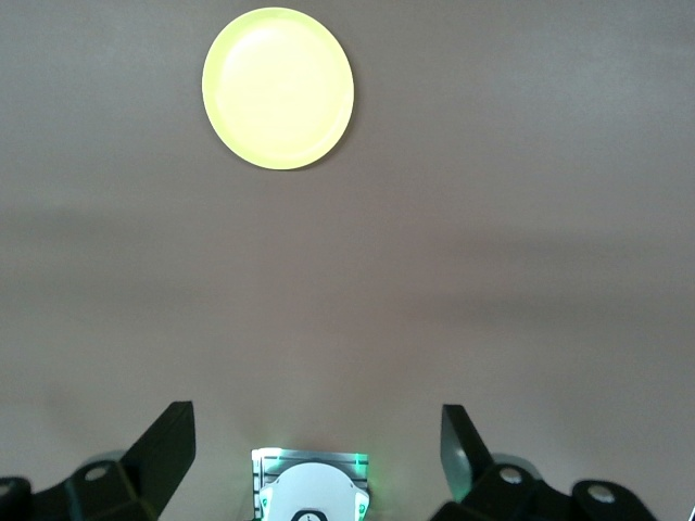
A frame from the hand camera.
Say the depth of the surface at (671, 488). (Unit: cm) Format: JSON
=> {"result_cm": 71.2}
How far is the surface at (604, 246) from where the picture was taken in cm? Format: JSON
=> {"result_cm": 58.2}
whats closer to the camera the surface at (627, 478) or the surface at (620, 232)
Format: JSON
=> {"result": "surface at (620, 232)"}
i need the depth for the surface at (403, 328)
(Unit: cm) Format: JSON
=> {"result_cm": 62.6}
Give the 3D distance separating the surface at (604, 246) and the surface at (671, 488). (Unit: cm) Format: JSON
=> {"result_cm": 47.0}
